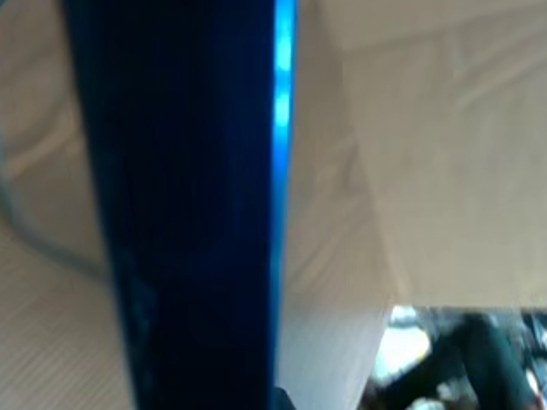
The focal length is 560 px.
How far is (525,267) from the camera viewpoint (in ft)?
2.616

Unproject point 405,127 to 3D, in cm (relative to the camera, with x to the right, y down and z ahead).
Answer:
(17.7, -10.5, 77.7)

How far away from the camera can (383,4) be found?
71.0 cm

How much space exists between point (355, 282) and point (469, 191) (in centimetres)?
20.2

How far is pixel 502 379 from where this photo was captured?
1938mm

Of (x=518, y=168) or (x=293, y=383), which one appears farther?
(x=518, y=168)

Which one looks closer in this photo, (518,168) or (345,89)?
(518,168)

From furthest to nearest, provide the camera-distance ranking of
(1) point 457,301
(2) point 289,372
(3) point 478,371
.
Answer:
(3) point 478,371
(1) point 457,301
(2) point 289,372

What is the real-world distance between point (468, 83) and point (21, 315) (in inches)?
23.56

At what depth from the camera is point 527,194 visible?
2.447 feet

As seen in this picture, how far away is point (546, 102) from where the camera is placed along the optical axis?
0.683 meters

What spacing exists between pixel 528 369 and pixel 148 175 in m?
2.282

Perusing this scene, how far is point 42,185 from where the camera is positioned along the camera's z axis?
31.8cm

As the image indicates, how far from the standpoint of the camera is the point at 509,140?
723 millimetres

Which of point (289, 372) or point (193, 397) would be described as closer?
point (193, 397)

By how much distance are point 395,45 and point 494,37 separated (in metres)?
0.116

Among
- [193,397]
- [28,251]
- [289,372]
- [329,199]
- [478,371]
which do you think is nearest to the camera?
[193,397]

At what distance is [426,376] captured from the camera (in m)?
2.042

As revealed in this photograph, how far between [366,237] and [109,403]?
0.517m

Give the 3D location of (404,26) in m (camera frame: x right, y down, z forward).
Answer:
(0.160, -0.221, 0.713)

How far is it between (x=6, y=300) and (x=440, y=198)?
2.101ft

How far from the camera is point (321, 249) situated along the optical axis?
2.155 ft

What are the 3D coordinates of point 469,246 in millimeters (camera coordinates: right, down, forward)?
(278, 60, 820)
